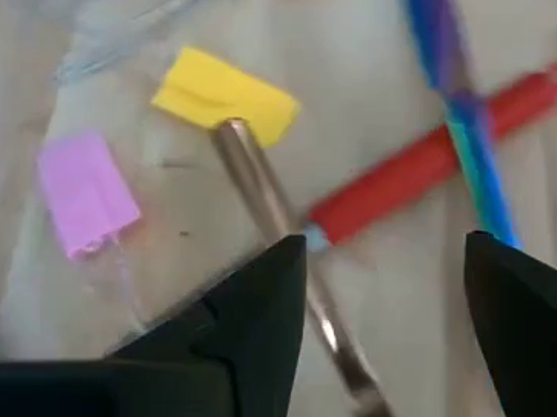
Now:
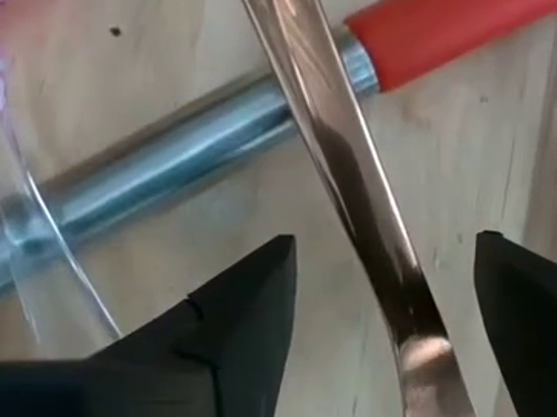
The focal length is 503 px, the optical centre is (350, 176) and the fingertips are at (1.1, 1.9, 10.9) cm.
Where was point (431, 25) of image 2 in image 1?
[358, 204]
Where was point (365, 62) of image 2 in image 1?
[320, 231]
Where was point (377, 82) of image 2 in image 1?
[331, 241]
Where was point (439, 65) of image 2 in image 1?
[369, 226]
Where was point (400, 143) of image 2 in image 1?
[356, 277]
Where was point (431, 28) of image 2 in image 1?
[358, 206]
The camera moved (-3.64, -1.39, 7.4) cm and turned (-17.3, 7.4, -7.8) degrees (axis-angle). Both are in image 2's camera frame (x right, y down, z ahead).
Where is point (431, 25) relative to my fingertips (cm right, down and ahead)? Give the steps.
Match in image 1: (358, 204)
Lens distortion: small
Without the rotation = (358, 204) rotated by (17.3, -7.4, 7.8) degrees = (298, 46)
Parallax in x = 298 - 431 = -133 px
Pixels from centre = 298 - 350 = -52 px
Depth = (focal length * move right - pixels from centre * move ahead) / parallax = (503 * (-3.64) - (-52) * 7.4) / (-133) = (-1830.92 - (-384.8)) / (-133) = -1446.12 / (-133) = 10.9 cm
Right of the camera = (x - centre x) * depth / focal length = (431 - 350) * 10.9 / 503 = 1.8 cm
Down from the camera = (y - centre y) * depth / focal length = (25 - 176) * 10.9 / 503 = -3.3 cm
Offset = (right, down, depth) - fingertips = (1.8, -3.3, 10.9) - (1.1, 1.9, 10.9) = (0.7, -5.2, 0.0) cm
Between the fingers? no
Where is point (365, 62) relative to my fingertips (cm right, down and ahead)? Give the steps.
Match in image 1: (320, 231)
Lens distortion: small
Without the rotation = (320, 231) rotated by (17.3, -7.4, 7.8) degrees = (256, 68)
Parallax in x = 256 - 365 = -109 px
Pixels from centre = 256 - 350 = -94 px
Depth = (focal length * move right - pixels from centre * move ahead) / parallax = (503 * (-3.64) - (-94) * 7.4) / (-109) = (-1830.92 - (-695.6)) / (-109) = -1135.32 / (-109) = 10.4 cm
Right of the camera = (x - centre x) * depth / focal length = (365 - 350) * 10.4 / 503 = 0.3 cm
Down from the camera = (y - centre y) * depth / focal length = (62 - 176) * 10.4 / 503 = -2.4 cm
Offset = (right, down, depth) - fingertips = (0.3, -2.4, 10.4) - (1.1, 1.9, 10.9) = (-0.8, -4.3, -0.5) cm
Between the fingers? no
